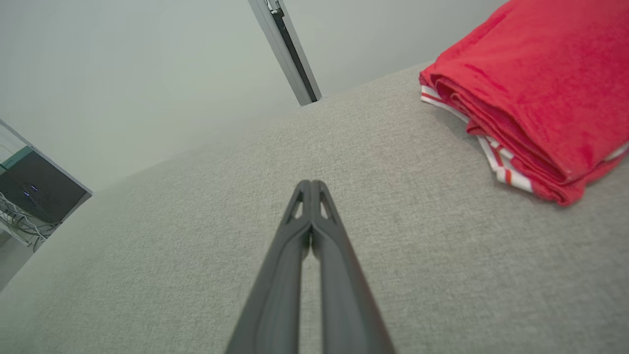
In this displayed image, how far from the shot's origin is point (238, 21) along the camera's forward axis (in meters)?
0.580

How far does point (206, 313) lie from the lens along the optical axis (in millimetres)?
174

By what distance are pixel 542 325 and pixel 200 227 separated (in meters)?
0.264

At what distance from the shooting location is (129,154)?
841 millimetres

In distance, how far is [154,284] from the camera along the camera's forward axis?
8.48 inches

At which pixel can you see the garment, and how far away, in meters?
[536, 94], 0.149 meters

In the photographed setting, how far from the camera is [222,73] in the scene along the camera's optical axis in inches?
25.86

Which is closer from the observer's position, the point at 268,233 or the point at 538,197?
the point at 538,197

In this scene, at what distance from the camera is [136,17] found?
1.891ft

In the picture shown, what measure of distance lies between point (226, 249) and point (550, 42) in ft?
0.960

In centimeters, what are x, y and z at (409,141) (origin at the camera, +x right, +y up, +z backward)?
(8.6, 2.9, -21.6)

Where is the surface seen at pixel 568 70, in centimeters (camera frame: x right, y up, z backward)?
(16.6, 6.7, -14.7)

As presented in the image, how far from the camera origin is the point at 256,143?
13.86 inches

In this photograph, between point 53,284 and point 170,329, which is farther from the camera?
point 53,284

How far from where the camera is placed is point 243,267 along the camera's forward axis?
18.7 centimetres

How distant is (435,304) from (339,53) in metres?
0.624

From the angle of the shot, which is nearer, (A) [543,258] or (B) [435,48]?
(A) [543,258]
